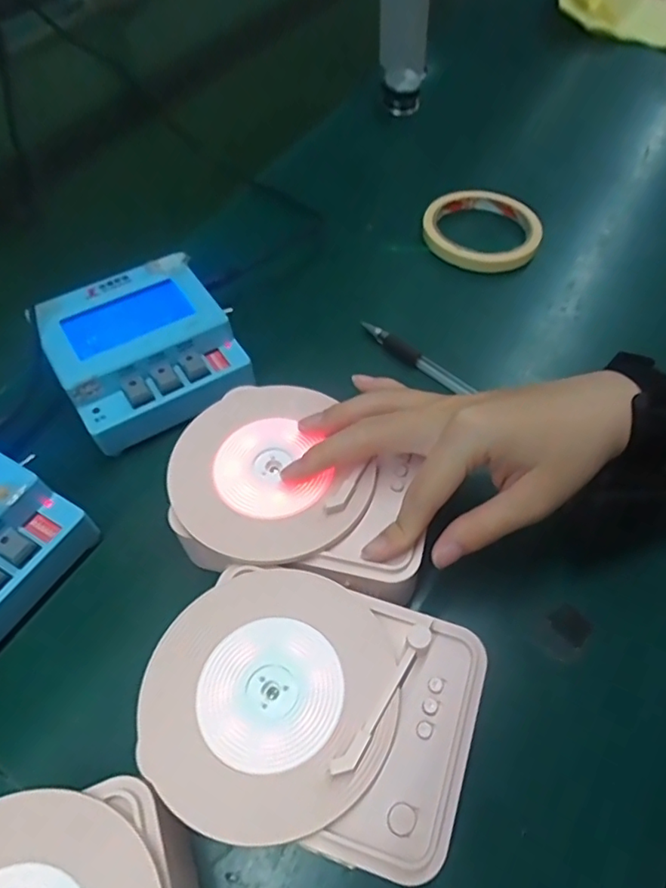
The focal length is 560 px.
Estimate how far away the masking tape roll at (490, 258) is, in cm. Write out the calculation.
Endpoints: (422, 231), (542, 231)
Physical span: about 9.9 cm
Span in the image = 542 - 422 = 120 px
Distance from the camera = focal length * physical span / span in the image = 560 * 9.9 / 120 = 46.2 cm
